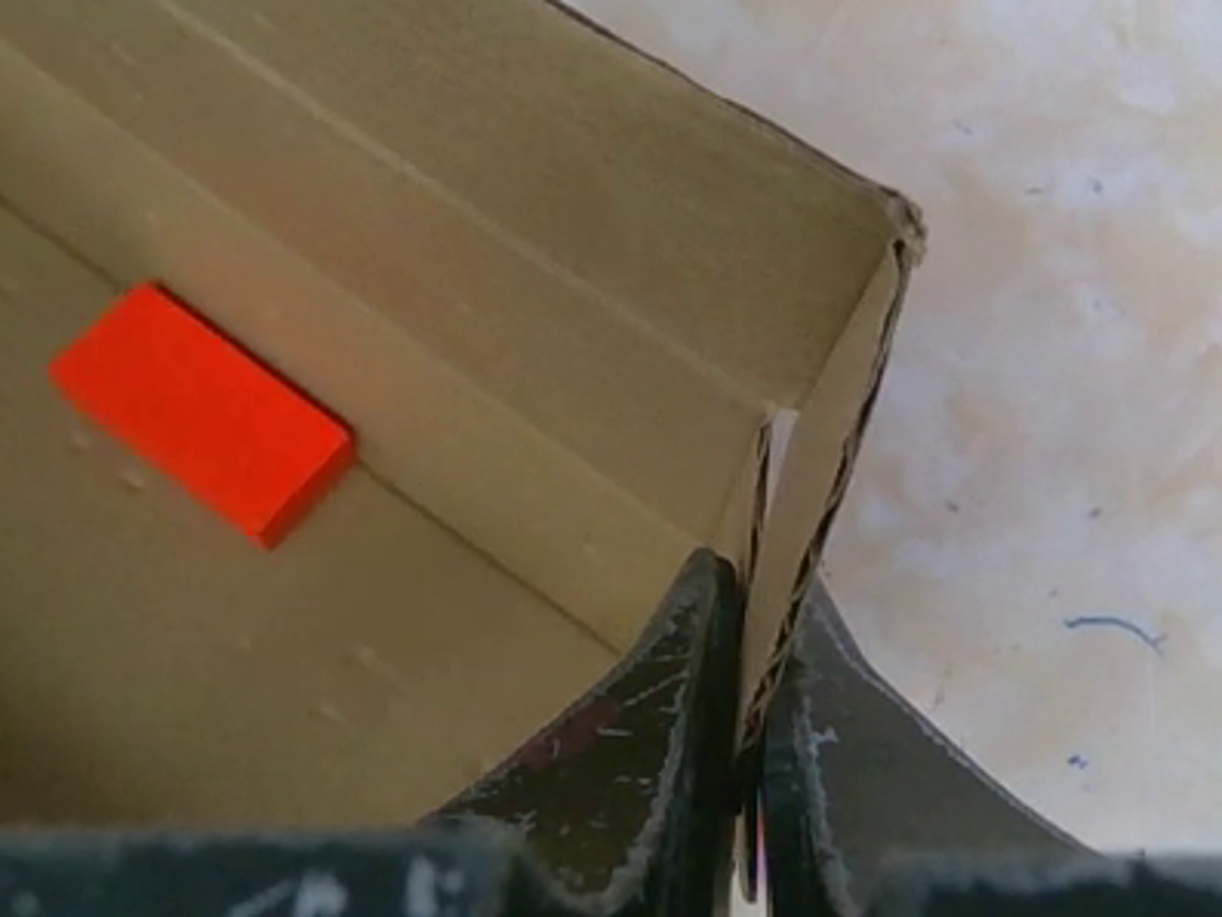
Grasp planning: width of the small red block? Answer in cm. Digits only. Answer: 2.6
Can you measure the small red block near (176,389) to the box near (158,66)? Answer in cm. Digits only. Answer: 8.5
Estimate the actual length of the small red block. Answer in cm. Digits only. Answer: 5.1
